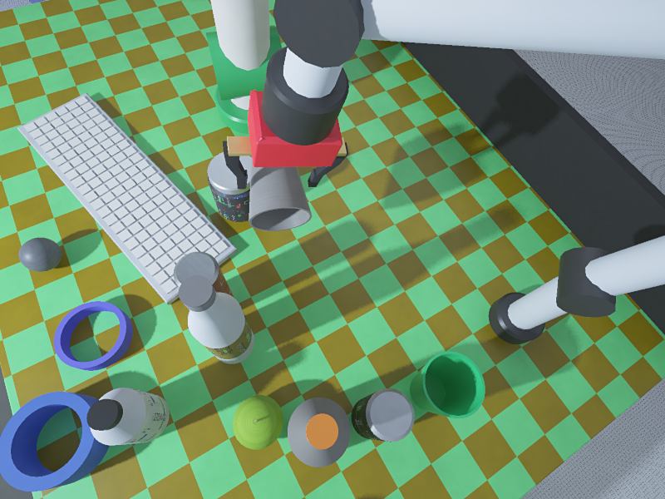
(1) Depth of point <186, 261> from the viewer? Tell me briefly.
Solution: About 46.4 cm from the camera.
(2) Depth of the bottle located at <128, 417> from the viewer? Tell me briefly.
Solution: About 41.5 cm from the camera.
(3) Depth of the keyboard located at <125, 191> from the viewer? Tell me briefly.
Solution: About 63.1 cm from the camera.
